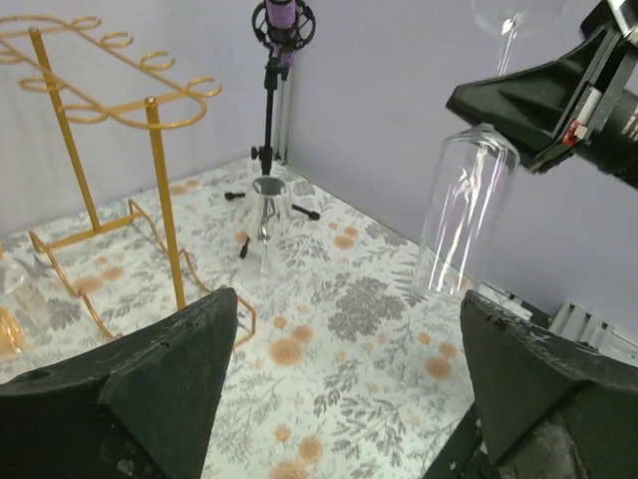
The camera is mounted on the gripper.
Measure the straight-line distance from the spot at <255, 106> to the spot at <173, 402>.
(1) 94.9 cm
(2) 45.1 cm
(1) 94.9 cm
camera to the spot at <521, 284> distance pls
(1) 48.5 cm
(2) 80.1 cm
(2) 80.1 cm
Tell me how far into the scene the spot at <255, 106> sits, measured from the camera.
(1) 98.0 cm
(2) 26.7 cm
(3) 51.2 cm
(1) 98.0 cm
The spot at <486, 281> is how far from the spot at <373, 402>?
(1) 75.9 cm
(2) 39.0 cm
(2) 39.0 cm
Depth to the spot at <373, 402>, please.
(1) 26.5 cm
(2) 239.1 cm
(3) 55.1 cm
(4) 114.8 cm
(3) 55.1 cm
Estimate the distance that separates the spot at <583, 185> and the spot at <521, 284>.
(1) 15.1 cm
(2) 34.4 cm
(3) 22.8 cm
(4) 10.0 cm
(3) 22.8 cm
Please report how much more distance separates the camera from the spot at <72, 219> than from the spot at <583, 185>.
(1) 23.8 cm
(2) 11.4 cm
(2) 11.4 cm
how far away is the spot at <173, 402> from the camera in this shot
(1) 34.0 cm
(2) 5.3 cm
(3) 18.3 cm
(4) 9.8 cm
(4) 9.8 cm
